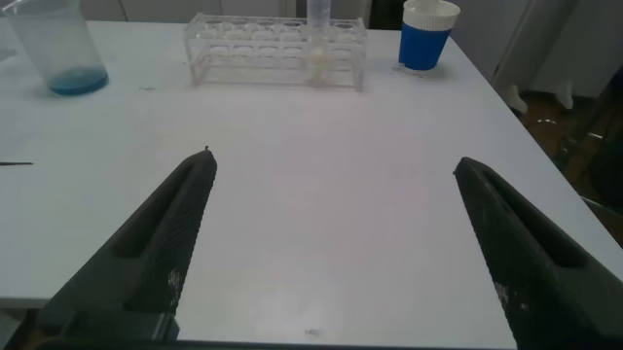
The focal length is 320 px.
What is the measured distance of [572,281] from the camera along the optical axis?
0.231 ft

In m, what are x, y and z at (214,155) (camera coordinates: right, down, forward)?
(-0.101, -0.025, 0.338)

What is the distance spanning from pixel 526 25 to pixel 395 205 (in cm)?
150.3

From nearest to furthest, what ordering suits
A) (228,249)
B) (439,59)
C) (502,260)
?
1. (502,260)
2. (228,249)
3. (439,59)

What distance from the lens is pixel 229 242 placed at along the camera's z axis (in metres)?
0.26

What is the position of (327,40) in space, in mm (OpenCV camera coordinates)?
(24, -184, 419)

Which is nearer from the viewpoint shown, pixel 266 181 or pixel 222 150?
pixel 266 181

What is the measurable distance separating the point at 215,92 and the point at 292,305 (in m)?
0.31

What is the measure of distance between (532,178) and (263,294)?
29.5cm

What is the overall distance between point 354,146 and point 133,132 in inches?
10.02

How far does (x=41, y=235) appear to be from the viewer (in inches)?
10.34

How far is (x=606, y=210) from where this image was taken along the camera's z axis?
1110 millimetres

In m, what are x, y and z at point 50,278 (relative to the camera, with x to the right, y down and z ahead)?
(-0.196, 0.076, 0.237)

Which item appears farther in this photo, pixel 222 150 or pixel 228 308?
pixel 222 150

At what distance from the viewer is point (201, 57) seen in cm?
43.8

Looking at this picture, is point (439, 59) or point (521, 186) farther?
point (439, 59)

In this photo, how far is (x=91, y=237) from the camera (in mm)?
262

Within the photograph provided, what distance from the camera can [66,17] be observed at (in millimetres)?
366

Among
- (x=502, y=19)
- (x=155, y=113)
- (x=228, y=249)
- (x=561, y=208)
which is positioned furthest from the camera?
(x=502, y=19)

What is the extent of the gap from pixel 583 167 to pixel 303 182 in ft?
5.07

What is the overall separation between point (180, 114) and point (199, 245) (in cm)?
20.2

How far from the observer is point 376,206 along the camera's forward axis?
29.3 centimetres

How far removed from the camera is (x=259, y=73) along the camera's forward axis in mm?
462
